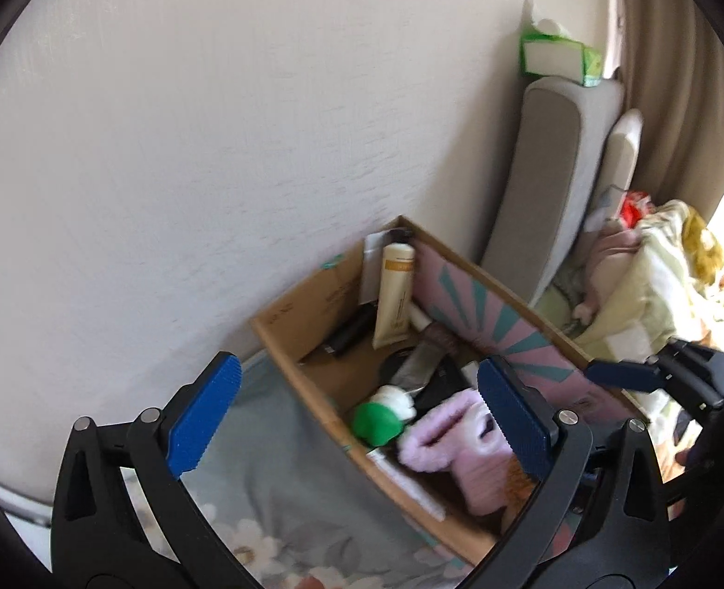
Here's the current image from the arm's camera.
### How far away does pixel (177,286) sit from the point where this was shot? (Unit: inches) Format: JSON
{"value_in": 6.7}

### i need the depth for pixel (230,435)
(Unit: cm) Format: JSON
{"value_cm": 24.1}

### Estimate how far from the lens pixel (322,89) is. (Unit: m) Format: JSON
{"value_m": 0.155}

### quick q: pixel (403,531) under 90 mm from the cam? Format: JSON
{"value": false}

